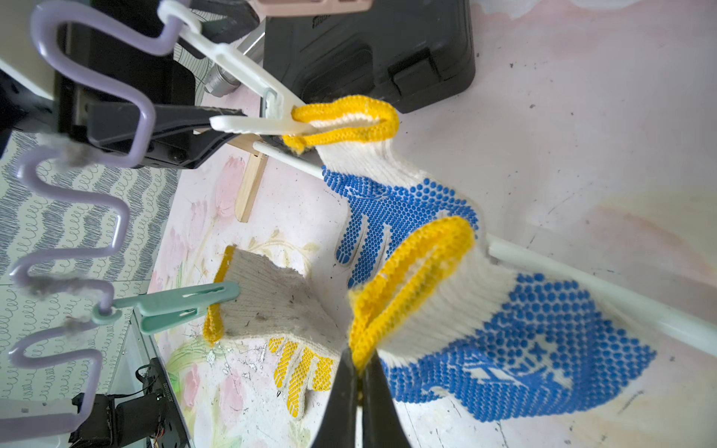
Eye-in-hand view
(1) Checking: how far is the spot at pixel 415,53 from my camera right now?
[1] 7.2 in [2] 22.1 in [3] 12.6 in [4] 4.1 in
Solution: [1]
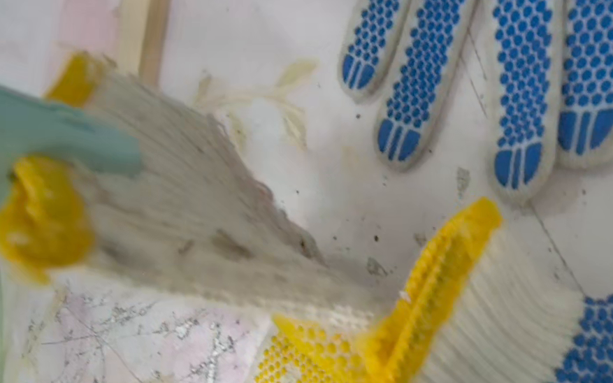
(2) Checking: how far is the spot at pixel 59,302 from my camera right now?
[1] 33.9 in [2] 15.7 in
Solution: [2]
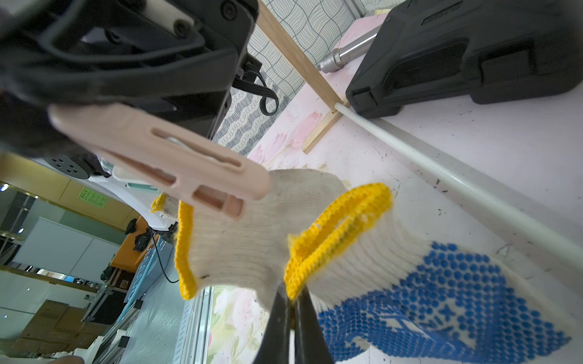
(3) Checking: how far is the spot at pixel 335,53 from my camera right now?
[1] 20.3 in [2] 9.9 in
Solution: [1]
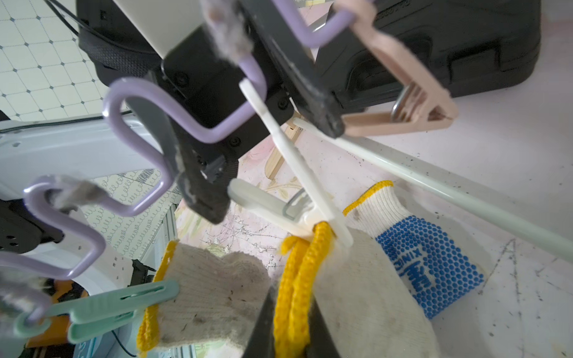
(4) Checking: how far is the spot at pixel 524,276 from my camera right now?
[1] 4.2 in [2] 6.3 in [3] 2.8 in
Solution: [2]
